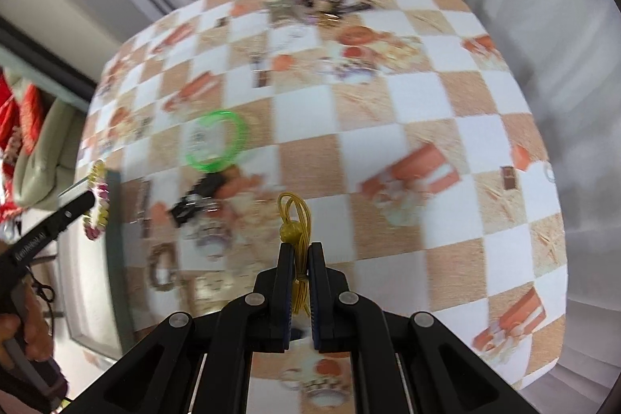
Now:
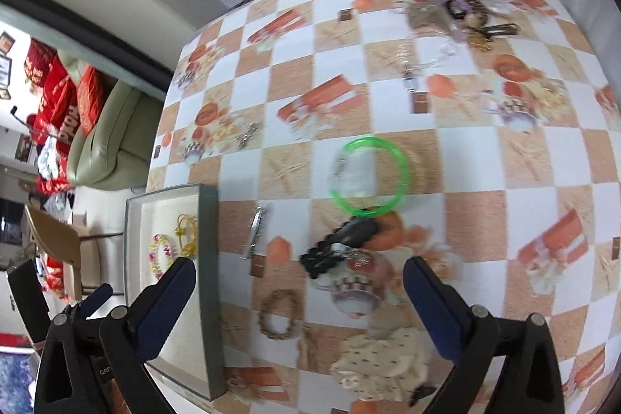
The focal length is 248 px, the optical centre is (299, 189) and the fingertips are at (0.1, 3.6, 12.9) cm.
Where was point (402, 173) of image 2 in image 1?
[241, 134]
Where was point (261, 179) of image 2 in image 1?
[149, 159]
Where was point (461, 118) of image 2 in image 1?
[296, 83]
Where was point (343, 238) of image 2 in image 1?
[198, 191]
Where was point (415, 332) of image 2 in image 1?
[261, 267]
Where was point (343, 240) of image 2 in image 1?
[197, 192]
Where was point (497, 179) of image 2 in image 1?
[329, 125]
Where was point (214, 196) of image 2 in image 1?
[117, 179]
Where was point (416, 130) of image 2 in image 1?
[256, 100]
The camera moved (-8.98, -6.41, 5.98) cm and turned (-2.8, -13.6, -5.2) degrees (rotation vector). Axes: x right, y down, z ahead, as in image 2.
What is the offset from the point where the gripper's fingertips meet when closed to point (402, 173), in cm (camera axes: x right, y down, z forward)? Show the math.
Match in image 1: (241, 134)
Lens distortion: too large to triangulate
Estimated depth ≈ 21.9 cm
Right of the camera ≈ 9.8 cm
Down from the camera ≈ -1.5 cm
From the fingertips = (right, down, depth) - fingertips = (9.8, -1.5, 21.9) - (0.1, 3.6, 12.9) = (9.7, -5.1, 9.0) cm
Between the fingers? no
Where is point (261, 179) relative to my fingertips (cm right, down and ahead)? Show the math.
Match in image 1: (149, 159)
Lens distortion: too large to triangulate
Estimated depth ≈ 28.7 cm
Right of the camera = (x - centre x) * depth / focal length = (261 - 299) * 28.7 / 248 = -4.4 cm
Down from the camera = (y - centre y) * depth / focal length = (179 - 189) * 28.7 / 248 = -1.2 cm
From the fingertips = (right, down, depth) - fingertips = (-4.4, -1.2, 28.7) - (0.1, 3.6, 12.9) = (-4.5, -4.8, 15.8) cm
Between the fingers? no
